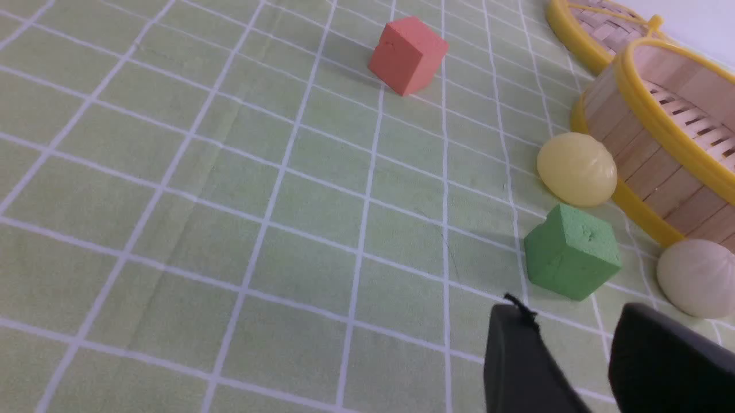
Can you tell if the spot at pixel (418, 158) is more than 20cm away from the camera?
Yes.
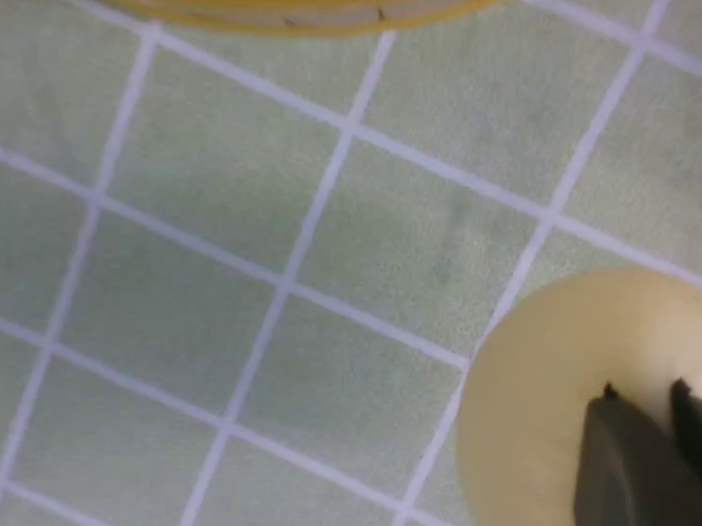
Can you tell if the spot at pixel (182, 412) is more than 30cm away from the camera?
No.
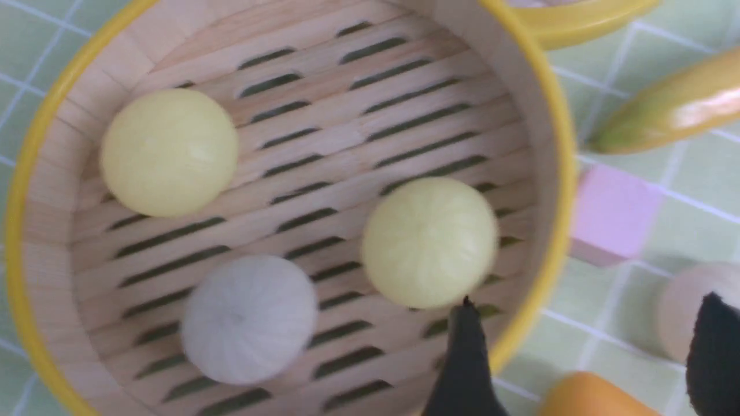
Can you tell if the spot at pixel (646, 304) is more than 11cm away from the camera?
Yes.
